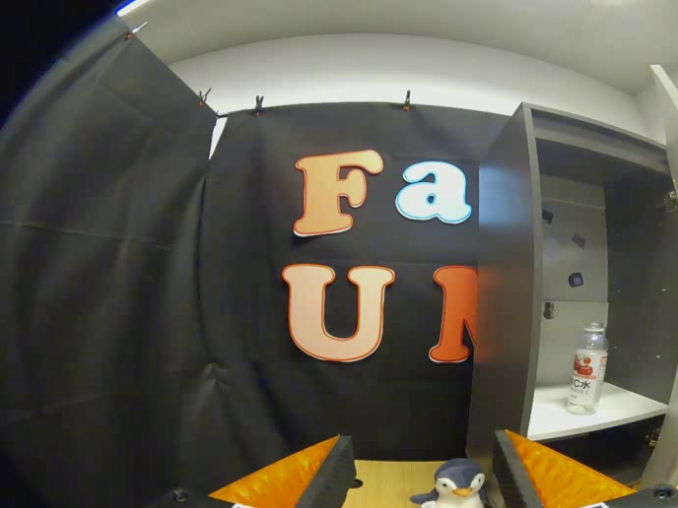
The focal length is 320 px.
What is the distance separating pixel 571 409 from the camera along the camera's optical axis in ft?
1.274

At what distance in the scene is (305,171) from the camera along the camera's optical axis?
3.368ft

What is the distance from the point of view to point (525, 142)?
0.426m

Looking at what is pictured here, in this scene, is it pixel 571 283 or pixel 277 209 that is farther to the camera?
pixel 277 209

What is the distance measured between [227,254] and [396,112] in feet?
2.659

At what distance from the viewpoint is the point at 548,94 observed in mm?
1166

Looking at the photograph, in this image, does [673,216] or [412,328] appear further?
[412,328]

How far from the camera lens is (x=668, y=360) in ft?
1.048

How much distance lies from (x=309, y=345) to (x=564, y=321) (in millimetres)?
709

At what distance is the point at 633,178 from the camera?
0.494 metres

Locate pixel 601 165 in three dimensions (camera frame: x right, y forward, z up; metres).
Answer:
(0.548, 0.491, 0.254)

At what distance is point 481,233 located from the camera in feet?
2.316

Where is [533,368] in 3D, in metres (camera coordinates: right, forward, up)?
(0.271, 0.355, -0.183)

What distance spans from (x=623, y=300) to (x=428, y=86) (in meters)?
1.177

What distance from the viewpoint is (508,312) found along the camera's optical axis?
0.473 meters

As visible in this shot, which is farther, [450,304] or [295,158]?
[295,158]

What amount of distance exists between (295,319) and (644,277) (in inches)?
37.13

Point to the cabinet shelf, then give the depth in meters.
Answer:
(582, 419), 0.340 meters
